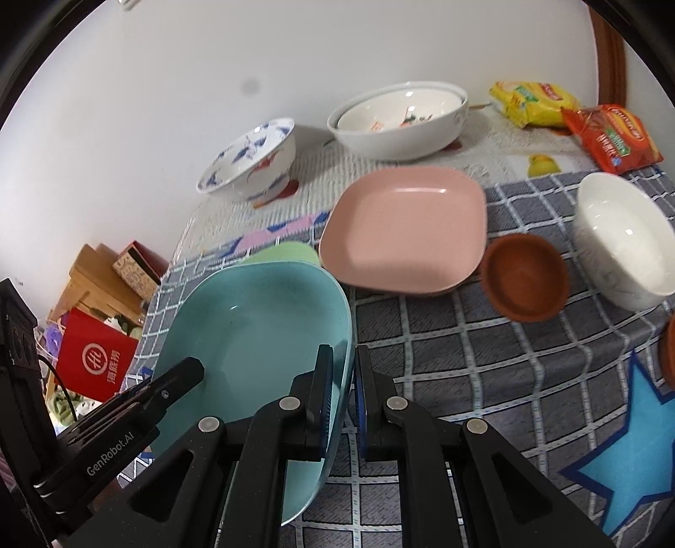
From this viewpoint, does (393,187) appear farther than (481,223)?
Yes

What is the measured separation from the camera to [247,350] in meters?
0.16

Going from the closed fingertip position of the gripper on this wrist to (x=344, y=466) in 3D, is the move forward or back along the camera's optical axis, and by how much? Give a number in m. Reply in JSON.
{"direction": "forward", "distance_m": 0.022}

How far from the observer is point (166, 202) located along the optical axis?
497 millimetres

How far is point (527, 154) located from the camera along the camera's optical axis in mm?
232

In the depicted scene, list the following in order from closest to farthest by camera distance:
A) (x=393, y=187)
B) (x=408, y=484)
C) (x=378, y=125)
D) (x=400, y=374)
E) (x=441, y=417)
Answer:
(x=408, y=484) < (x=441, y=417) < (x=400, y=374) < (x=393, y=187) < (x=378, y=125)

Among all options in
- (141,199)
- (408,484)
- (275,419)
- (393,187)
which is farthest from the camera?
(141,199)

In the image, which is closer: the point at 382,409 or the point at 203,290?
the point at 382,409

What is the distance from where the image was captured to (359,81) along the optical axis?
330 millimetres

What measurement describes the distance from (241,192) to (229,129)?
194 millimetres

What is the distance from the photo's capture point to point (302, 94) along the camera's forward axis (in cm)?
34.7

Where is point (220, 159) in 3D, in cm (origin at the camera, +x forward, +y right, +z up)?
(38.4, -21.8, 22.8)

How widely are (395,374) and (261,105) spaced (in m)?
0.46

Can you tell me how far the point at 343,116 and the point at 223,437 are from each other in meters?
0.41

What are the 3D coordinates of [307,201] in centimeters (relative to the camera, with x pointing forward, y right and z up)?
(32.9, -4.7, 11.3)

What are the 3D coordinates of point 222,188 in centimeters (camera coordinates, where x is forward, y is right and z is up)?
(29.8, -15.8, 13.1)

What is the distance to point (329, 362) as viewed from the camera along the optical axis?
10.4 cm

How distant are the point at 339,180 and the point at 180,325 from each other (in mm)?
267

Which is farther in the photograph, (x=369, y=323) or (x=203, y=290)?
(x=369, y=323)

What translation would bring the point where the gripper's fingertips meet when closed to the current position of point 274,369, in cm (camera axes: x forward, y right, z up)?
(1.7, -4.2, -1.3)

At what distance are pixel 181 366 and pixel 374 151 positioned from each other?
0.945ft

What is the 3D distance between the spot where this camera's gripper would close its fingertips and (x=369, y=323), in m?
0.08

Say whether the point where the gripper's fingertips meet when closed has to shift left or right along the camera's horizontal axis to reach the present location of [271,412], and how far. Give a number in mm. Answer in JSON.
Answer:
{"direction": "left", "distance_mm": 23}

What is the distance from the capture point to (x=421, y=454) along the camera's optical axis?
54mm

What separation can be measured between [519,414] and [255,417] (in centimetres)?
16.0

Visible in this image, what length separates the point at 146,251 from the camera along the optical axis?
61.1 cm

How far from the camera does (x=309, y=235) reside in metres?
0.28
